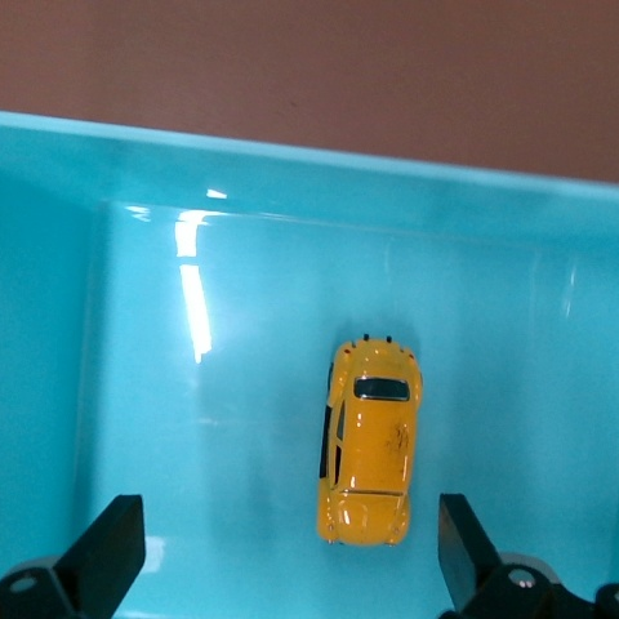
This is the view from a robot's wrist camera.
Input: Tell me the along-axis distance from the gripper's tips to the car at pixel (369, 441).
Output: About 51 mm.
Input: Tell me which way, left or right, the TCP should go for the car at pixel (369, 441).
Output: Right.
